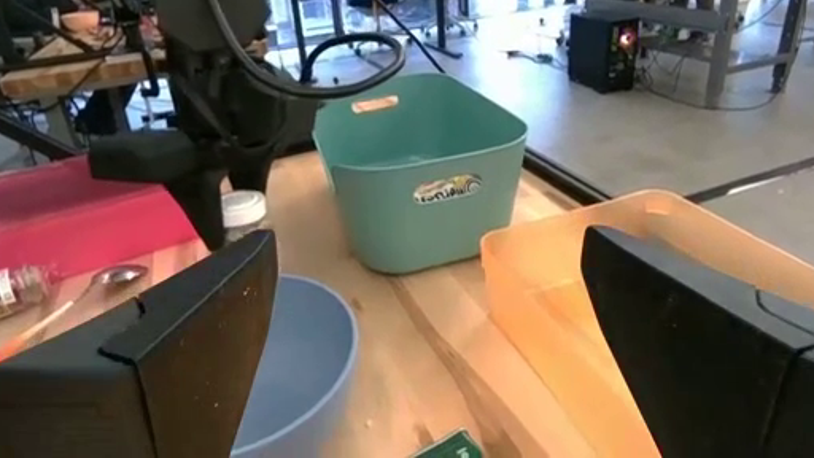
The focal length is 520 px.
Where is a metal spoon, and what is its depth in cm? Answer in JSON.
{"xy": [115, 275], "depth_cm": 50.1}
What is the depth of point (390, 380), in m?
0.37
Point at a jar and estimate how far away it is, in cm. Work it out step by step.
Pixel: (242, 202)
Edges: (222, 218), (266, 212)
Size in pixels = √((266 - 222)² + (218 - 212)²) = 44 px
Physical size ≈ 3.4 cm
Distance = focal length · physical size / size in pixels = 520 · 3.4 / 44 = 40.2 cm
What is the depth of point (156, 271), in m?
0.52
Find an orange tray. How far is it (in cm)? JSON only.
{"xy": [552, 336], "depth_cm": 32.3}
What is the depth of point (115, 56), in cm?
164.0
